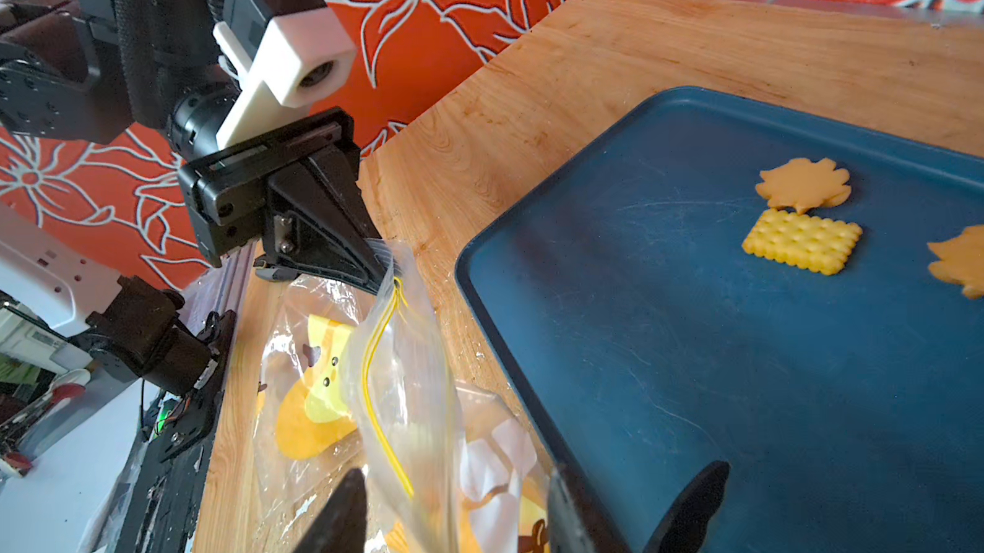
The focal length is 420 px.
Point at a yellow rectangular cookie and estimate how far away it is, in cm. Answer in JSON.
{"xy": [802, 240], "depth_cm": 24.1}
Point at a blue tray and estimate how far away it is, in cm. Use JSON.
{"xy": [864, 390], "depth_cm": 19.4}
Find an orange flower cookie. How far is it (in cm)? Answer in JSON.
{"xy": [802, 184], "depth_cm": 25.8}
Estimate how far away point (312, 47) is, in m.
0.148
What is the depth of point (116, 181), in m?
0.676
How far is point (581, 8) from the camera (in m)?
0.644
